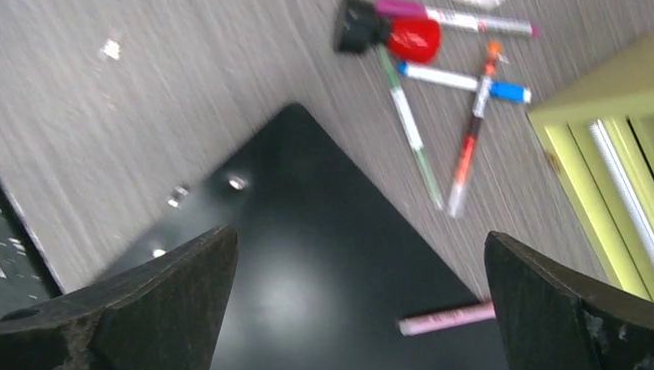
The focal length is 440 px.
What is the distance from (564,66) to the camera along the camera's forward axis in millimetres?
362

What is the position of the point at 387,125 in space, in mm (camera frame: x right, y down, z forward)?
(49, -47, 343)

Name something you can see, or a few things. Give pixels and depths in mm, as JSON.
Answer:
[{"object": "pink marker", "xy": [445, 319], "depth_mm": 352}, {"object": "red stamp", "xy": [408, 37], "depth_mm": 312}, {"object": "black board", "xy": [320, 289], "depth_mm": 342}]

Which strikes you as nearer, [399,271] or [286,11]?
[286,11]

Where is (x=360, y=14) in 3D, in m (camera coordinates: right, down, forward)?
(0.024, -0.117, 0.298)

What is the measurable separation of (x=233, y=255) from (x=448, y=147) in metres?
0.24

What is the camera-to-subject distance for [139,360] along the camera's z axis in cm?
9.1

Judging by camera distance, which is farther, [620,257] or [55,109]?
[620,257]

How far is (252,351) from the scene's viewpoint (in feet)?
1.11

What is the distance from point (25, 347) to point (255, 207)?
26.8cm

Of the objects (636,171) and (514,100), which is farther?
(514,100)

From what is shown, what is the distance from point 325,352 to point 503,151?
22.2 centimetres

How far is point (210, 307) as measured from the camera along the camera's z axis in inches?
5.11

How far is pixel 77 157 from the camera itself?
0.31 meters

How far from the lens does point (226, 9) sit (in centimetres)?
32.1

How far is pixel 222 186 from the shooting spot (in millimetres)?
326

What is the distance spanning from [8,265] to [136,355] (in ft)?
0.93

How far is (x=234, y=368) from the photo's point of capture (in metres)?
0.34
